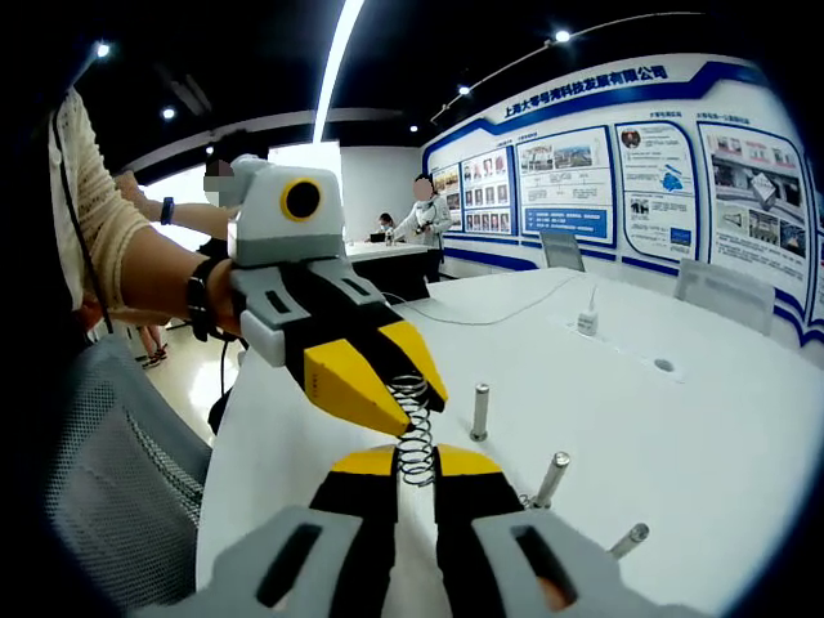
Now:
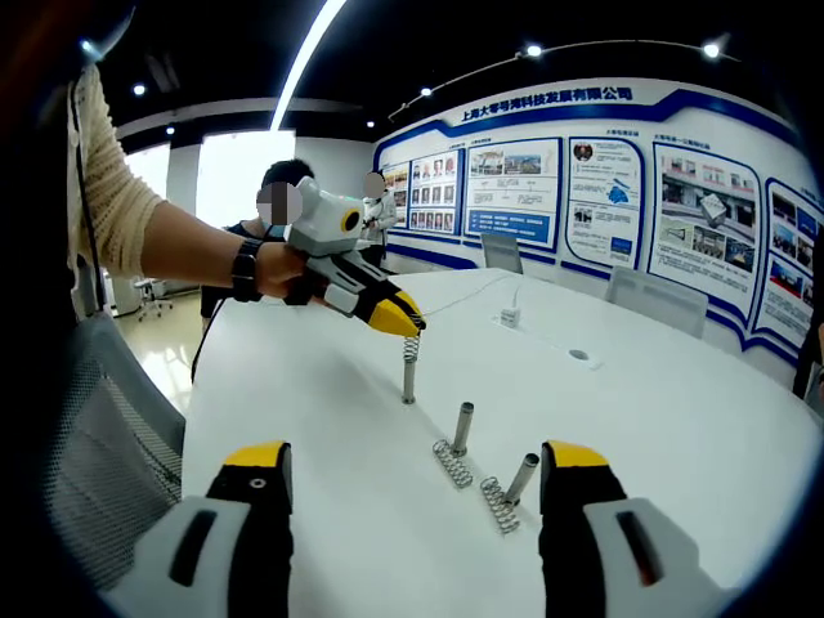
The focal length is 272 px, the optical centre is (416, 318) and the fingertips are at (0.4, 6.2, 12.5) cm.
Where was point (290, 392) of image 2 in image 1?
[334, 429]
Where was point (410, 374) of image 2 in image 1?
[482, 405]
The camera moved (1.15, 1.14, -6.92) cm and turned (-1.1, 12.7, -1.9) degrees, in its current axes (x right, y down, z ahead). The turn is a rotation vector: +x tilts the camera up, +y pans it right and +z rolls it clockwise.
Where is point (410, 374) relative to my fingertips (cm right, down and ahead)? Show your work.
In image 1: (482, 405)
Lens distortion: too large to triangulate
Depth ≈ 29.2 cm
Right of the camera = (x − centre x) × depth ÷ focal length = (410 − 416) × 29.2 ÷ 272 = -0.6 cm
Down from the camera = (y − centre y) × depth ÷ focal length = (374 − 318) × 29.2 ÷ 272 = 6.0 cm
From the fingertips = (right, down, depth) − fingertips = (-0.6, 6.0, 29.2) − (0.4, 6.2, 12.5) = (-1.0, -0.2, 16.7) cm
Would the fingertips close on that exact spot? no
